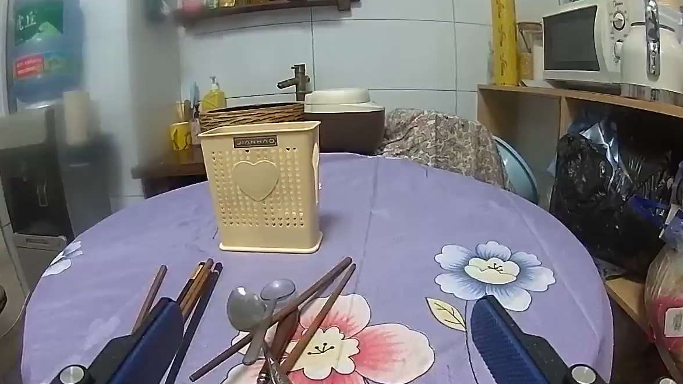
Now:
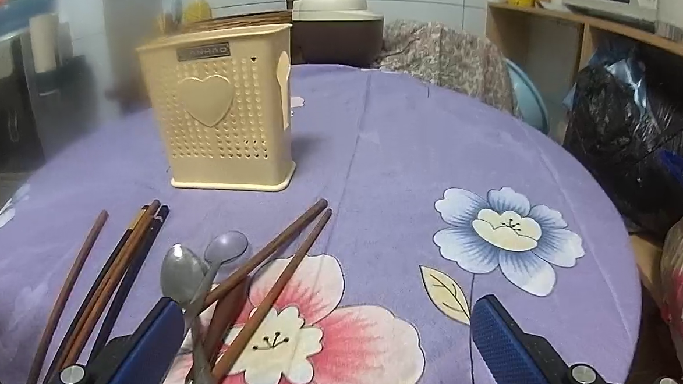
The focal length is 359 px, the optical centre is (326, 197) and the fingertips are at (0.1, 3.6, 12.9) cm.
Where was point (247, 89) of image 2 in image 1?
[289, 172]
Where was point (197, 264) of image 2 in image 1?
[257, 300]
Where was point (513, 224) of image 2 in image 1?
[497, 266]
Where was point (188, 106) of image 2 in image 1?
[241, 183]
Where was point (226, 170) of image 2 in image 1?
[268, 236]
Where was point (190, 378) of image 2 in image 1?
[263, 373]
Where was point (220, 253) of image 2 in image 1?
[274, 293]
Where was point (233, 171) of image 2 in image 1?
[274, 238]
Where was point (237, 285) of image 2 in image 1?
[290, 314]
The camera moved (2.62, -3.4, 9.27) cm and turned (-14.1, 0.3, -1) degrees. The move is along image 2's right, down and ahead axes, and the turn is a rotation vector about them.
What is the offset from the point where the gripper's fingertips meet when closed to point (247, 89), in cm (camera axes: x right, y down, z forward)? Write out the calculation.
Same point in image 1: (289, 172)
Lens distortion: too large to triangulate
Depth by eye ≈ 29.7 cm
Right of the camera ≈ -6.9 cm
Down from the camera ≈ -9.4 cm
From the fingertips = (right, down, depth) - fingertips = (-6.9, -9.4, 29.7) - (0.1, 3.6, 12.9) = (-7.0, -13.0, 16.8) cm
Between the fingers? no
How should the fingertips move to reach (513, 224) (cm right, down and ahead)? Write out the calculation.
Same point in image 1: (497, 266)
Lens distortion: too large to triangulate
Depth by eye ≈ 29.0 cm
Right of the camera ≈ 16.8 cm
Down from the camera ≈ 2.4 cm
From the fingertips = (right, down, depth) - fingertips = (16.8, 2.4, 29.0) - (0.1, 3.6, 12.9) = (16.7, -1.2, 16.1) cm
Between the fingers? no
